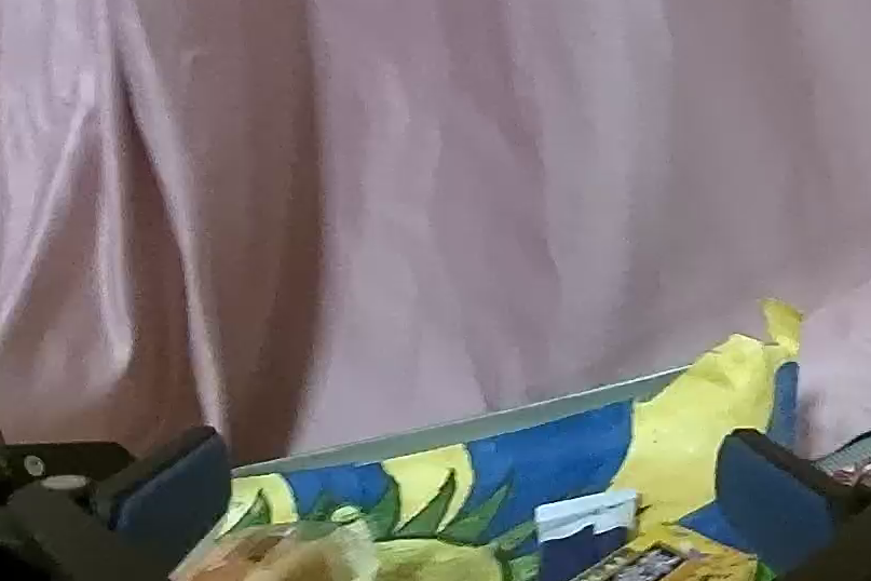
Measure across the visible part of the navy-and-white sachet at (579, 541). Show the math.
Real size ≈ 3.8 cm
Endpoints: (538, 552), (633, 529)
Size in pixels = √((633 − 538)² + (552 − 529)²) = 98 px
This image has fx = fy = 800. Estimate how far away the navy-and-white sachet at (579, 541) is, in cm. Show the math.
Depth = focal length × real size ÷ size in pixels = 800 × 3.8 ÷ 98 = 31.0 cm
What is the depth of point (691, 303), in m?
0.458
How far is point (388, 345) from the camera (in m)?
0.533
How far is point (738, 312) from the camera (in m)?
0.457
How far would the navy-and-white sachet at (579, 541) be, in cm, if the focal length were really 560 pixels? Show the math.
Depth = focal length × real size ÷ size in pixels = 560 × 3.8 ÷ 98 = 21.7 cm
